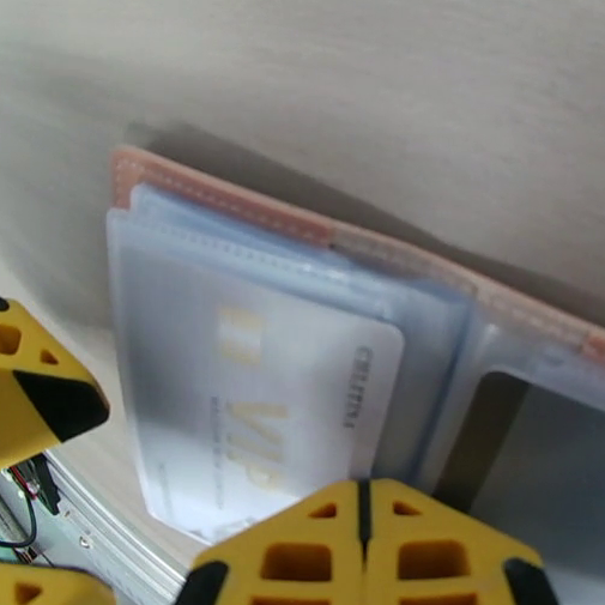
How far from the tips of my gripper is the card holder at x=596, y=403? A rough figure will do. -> Right now, the card holder at x=596, y=403 is 47 millimetres from the gripper tips.
